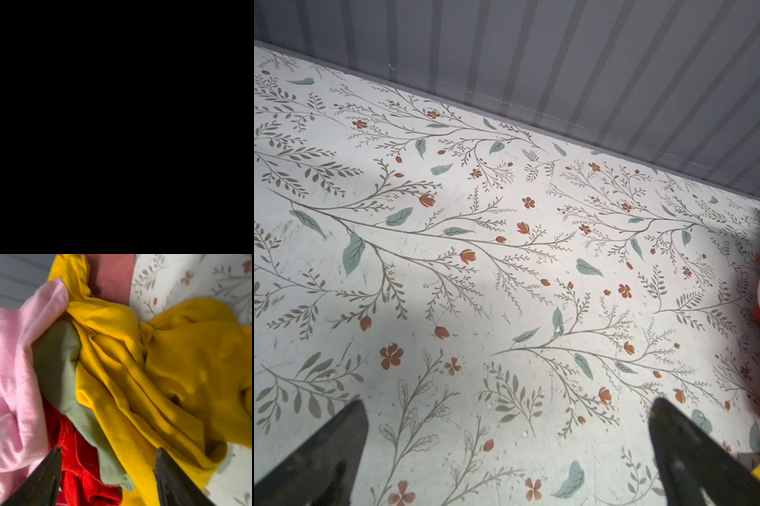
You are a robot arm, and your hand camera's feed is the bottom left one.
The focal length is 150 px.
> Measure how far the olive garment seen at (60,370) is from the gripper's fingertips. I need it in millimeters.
About 108mm
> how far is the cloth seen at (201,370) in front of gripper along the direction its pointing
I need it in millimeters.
About 29mm
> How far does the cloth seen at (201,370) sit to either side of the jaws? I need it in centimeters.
Right: 6.6cm
